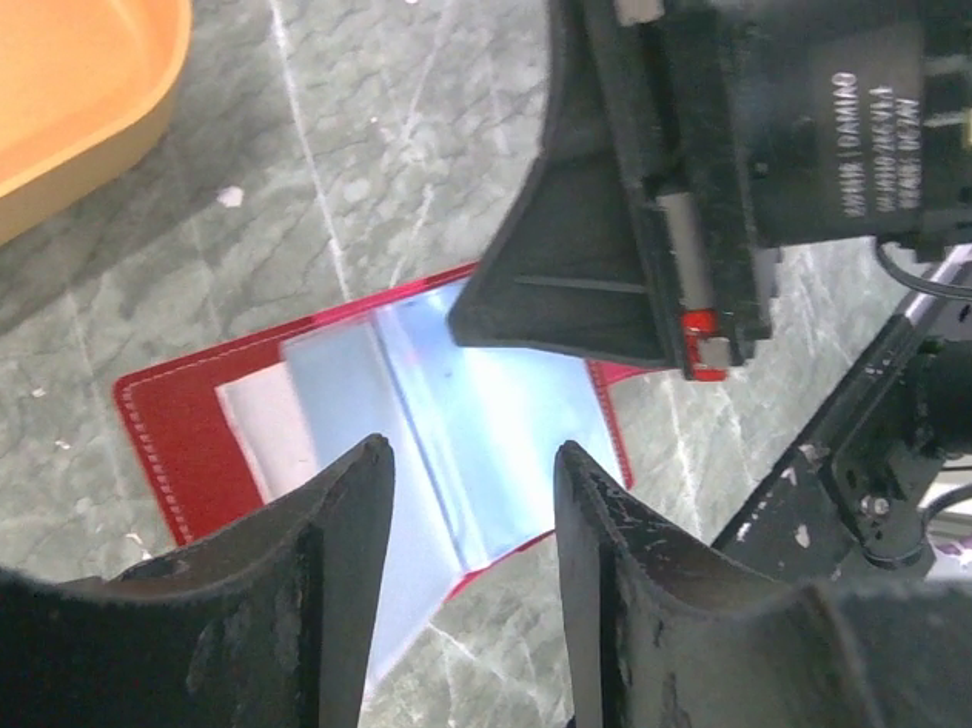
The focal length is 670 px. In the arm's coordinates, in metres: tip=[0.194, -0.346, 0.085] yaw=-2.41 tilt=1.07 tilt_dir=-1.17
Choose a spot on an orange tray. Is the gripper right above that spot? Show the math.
Orange tray: at (10, 91)
Where the gripper would land: (360, 444)
Gap right in the picture ≈ -0.099 m
Gap up in the picture ≈ 0.092 m
Picture right, in the arm's axes = (cos(yaw), sin(yaw)) = (cos(-2.41), sin(-2.41)) = (-0.744, -0.668)
Picture up, in the arm's axes = (-sin(yaw), cos(yaw)) = (0.668, -0.744)
Move = gap right × picture right + gap up × picture up = -0.099 × (-0.744, -0.668) + 0.092 × (0.668, -0.744) = (0.135, -0.002) m
Goal = tip + move = (0.194, -0.346) + (0.135, -0.002) = (0.329, -0.348) m
Length of the move = √(0.135² + (-0.002)²) = 0.135 m
Lined up (within 0.02 m)? 0.135 ≥ 0.02, so no
